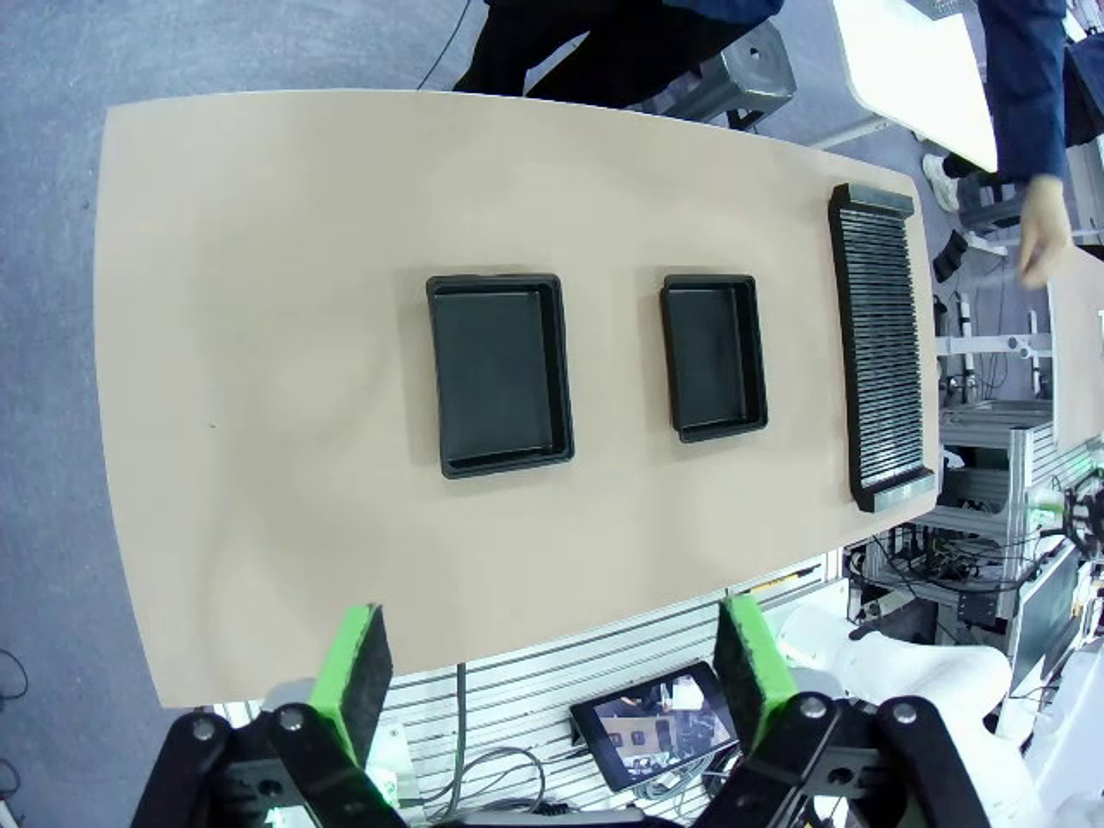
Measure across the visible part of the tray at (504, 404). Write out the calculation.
Real size ≈ 18.8 cm
Edge pixels: (492, 277), (508, 470)
Apparent size = √((508 - 492)² + (470 - 277)²) = 194 px
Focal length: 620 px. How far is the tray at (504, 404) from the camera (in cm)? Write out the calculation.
Depth = focal length · real size / apparent size = 620 · 18.8 / 194 = 60.1 cm
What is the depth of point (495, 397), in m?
0.623
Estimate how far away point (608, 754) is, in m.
0.774
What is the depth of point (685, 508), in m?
0.732
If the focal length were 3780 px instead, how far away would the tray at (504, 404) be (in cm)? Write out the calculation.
Depth = focal length · real size / apparent size = 3780 · 18.8 / 194 = 366.3 cm
